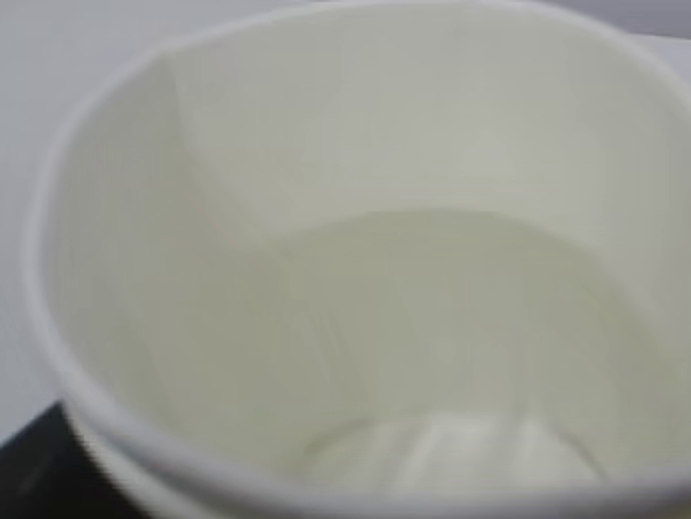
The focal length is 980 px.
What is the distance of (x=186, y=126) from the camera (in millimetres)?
121

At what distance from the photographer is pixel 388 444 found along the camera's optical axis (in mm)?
165

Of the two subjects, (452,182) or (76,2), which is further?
(76,2)

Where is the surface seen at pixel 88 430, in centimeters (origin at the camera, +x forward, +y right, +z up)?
(9.9, -2.5, -1.6)

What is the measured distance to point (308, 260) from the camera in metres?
0.141

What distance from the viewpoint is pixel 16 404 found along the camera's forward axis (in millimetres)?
202

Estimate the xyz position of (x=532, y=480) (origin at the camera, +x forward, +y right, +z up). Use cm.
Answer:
(15.7, 3.0, -3.5)

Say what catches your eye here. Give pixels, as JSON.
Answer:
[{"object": "little clear water", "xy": [444, 454]}, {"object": "cup", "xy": [410, 264]}]

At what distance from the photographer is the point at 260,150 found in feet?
0.421

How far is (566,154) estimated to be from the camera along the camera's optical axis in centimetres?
12.5

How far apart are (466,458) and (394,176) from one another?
0.173 feet

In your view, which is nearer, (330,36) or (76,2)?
(330,36)

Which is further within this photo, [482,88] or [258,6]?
[258,6]

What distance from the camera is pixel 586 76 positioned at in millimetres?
116

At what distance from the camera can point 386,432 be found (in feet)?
0.549

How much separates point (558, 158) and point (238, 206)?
0.139ft

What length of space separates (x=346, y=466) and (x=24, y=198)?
0.448ft

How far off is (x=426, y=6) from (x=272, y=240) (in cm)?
3.8
